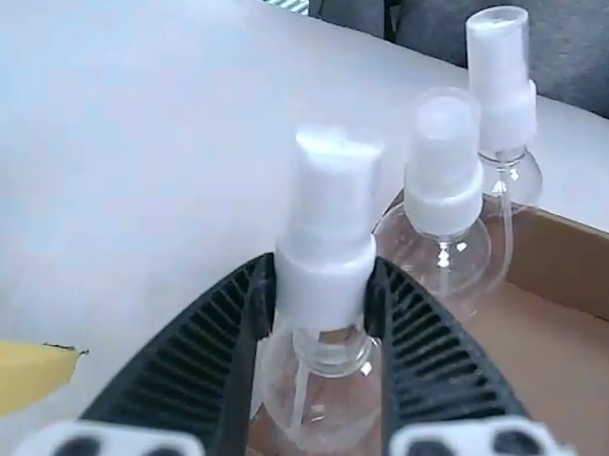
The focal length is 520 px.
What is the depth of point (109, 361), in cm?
24.8
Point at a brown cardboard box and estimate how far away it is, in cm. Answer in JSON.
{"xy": [588, 330], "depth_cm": 26.3}
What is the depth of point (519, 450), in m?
0.07
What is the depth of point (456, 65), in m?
0.46
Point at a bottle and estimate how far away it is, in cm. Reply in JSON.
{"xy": [321, 365], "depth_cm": 15.1}
